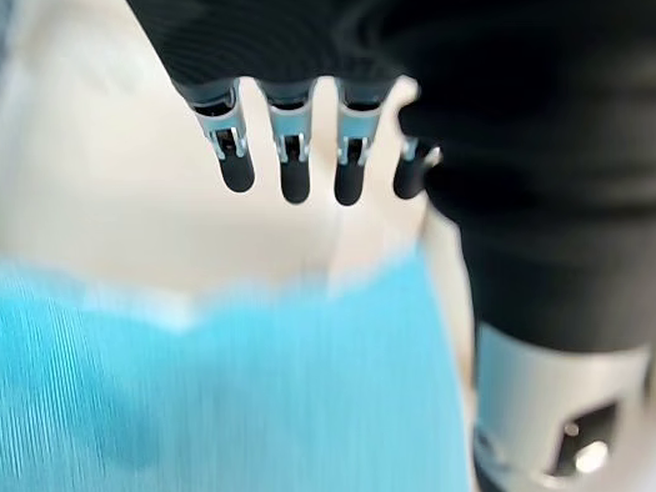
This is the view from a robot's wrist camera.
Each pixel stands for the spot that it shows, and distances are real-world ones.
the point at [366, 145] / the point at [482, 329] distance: 4.3 in
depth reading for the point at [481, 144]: 2.2 in
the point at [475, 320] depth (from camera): 2.8 in
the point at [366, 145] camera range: 6.4 in
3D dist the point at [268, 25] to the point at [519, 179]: 2.1 in
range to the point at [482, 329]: 2.8 in
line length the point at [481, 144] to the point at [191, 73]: 2.8 in
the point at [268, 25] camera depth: 2.9 in
